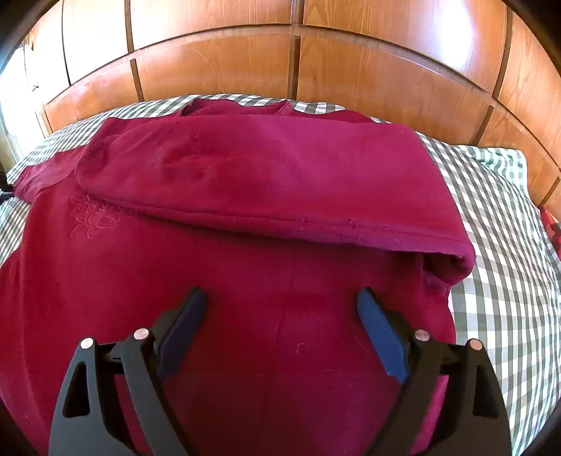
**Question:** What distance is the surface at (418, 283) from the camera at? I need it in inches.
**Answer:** 4.1 in

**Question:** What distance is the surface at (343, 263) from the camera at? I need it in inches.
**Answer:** 4.5 in

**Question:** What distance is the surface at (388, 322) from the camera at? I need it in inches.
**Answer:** 2.8 in

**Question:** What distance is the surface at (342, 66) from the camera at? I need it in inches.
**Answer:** 10.2 in

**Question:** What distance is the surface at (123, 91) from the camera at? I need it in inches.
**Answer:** 13.1 in

